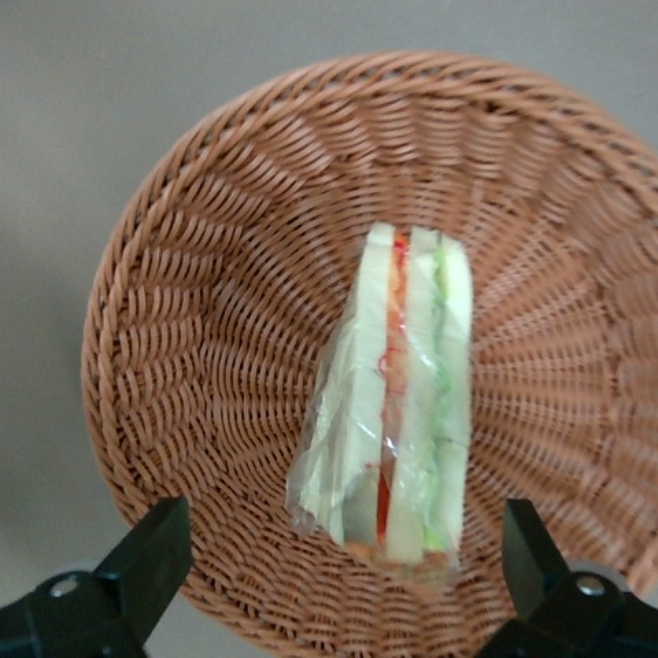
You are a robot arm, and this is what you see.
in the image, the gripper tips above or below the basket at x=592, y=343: below
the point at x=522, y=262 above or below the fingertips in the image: above
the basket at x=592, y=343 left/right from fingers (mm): right 116
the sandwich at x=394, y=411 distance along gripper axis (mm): 27
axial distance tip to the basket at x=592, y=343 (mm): 112
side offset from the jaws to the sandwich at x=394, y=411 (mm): right 14
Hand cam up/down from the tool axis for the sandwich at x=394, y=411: up
